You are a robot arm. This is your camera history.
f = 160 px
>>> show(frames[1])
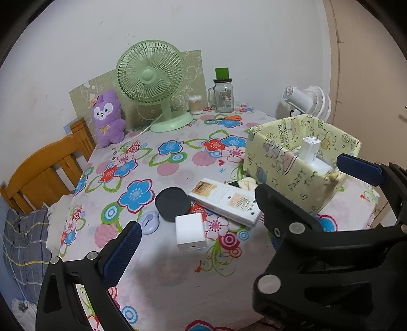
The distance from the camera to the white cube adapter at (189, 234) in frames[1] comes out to 196 mm.
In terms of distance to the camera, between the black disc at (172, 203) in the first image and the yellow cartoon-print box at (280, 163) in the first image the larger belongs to the black disc.
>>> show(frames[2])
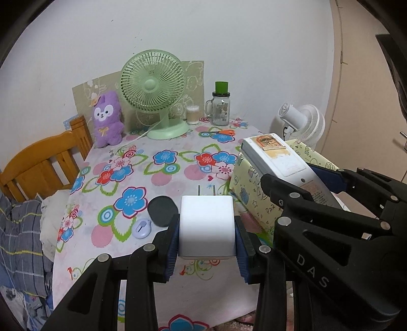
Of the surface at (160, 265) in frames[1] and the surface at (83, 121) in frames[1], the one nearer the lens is the surface at (160, 265) in frames[1].
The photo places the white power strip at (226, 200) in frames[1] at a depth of 219 mm.
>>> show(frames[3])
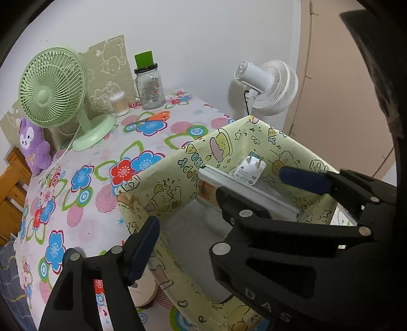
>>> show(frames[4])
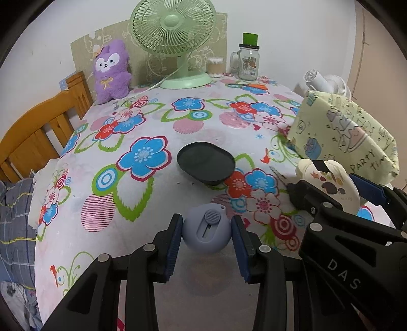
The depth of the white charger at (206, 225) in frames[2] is 101 mm.
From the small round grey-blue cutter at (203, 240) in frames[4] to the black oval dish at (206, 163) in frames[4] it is 99 mm.
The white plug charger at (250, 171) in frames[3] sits 180 mm from the camera.
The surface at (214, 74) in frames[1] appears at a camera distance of 596 mm.
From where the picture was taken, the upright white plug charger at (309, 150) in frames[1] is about 257 mm away.
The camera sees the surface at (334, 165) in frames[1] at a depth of 261 mm.
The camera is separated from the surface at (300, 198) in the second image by 81 mm.
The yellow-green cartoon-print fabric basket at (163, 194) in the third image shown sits 169 mm from the camera.
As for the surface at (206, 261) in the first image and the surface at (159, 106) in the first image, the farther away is the surface at (159, 106) in the first image.
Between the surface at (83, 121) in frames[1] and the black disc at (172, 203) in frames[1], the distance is 584 mm.
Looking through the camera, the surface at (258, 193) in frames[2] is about 245 mm away.
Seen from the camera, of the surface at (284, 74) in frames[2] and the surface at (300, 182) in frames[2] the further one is the surface at (284, 74) in frames[2].
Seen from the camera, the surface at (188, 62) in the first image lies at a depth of 531 mm.
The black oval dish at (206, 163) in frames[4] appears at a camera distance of 182 mm.
